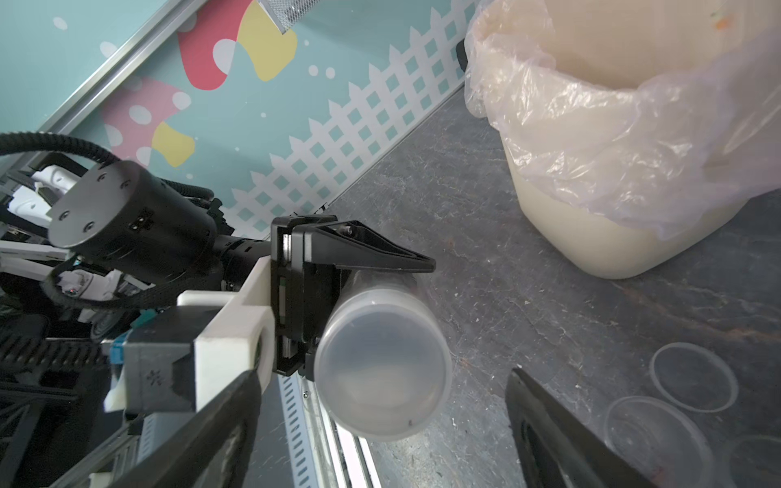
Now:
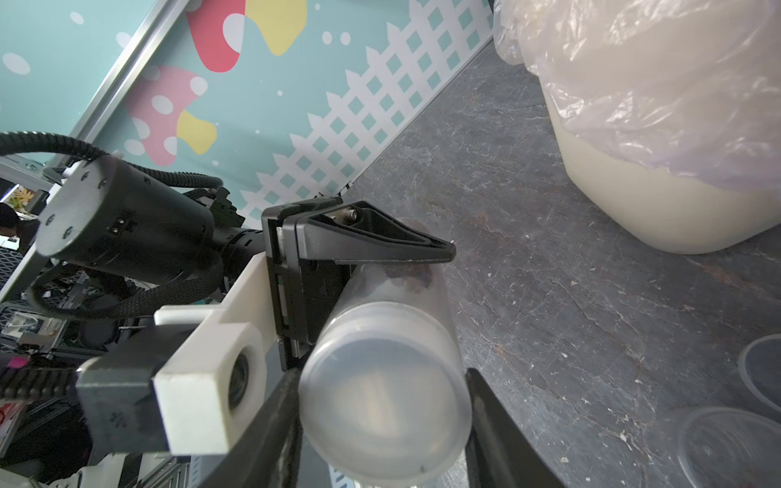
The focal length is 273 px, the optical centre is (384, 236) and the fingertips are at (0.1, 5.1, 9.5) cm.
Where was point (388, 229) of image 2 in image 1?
[379, 243]
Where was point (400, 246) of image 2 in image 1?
[392, 257]
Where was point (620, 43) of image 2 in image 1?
[554, 118]
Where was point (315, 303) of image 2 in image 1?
[311, 304]
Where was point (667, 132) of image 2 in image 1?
[587, 183]
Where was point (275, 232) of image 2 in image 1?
[281, 239]
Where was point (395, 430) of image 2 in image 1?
[394, 397]
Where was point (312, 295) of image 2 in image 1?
[309, 296]
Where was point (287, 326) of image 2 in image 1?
[283, 325]
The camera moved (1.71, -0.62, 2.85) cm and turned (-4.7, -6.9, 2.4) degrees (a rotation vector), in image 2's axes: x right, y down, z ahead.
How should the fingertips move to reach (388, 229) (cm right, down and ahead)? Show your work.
In image 1: (379, 243)
Lens distortion: small
With the camera's turn undone = (379, 243) rotated by (4.7, 6.9, -2.4) degrees = (412, 220)
Disparity in x = 412 − 388 = 24 px
Pixels from centre = 412 − 384 = 28 px
Depth = (focal length × move right − pixels from centre × move ahead) / disparity = (273 × 1.71 − 28 × 2.85) / 24 = (466.83 − 79.8) / 24 = 387.03 / 24 = 16.1 cm
Right of the camera = (x − centre x) × depth / focal length = (388 − 384) × 16.1 / 273 = 0.2 cm
Down from the camera = (y − centre y) × depth / focal length = (229 − 236) × 16.1 / 273 = -0.4 cm
From the fingertips = (right, down, depth) − fingertips = (0.2, -0.4, 16.1) − (0.1, 5.1, 9.5) = (0.1, -5.5, 6.6) cm
Would closing now pinch that exact spot? no
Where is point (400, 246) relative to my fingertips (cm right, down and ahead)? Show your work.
In image 1: (392, 257)
Lens distortion: small
With the camera's turn undone = (392, 257) rotated by (4.7, 6.9, -2.4) degrees = (426, 234)
Disparity in x = 426 − 400 = 26 px
Pixels from centre = 426 − 384 = 42 px
Depth = (focal length × move right − pixels from centre × move ahead) / disparity = (273 × 1.71 − 42 × 2.85) / 26 = (466.83 − 119.7) / 26 = 347.13 / 26 = 13.4 cm
Right of the camera = (x − centre x) × depth / focal length = (400 − 384) × 13.4 / 273 = 0.8 cm
Down from the camera = (y − centre y) × depth / focal length = (246 − 236) × 13.4 / 273 = 0.5 cm
From the fingertips = (right, down, depth) − fingertips = (0.8, 0.5, 13.4) − (0.1, 5.1, 9.5) = (0.7, -4.6, 3.9) cm
Would closing now pinch that exact spot? no
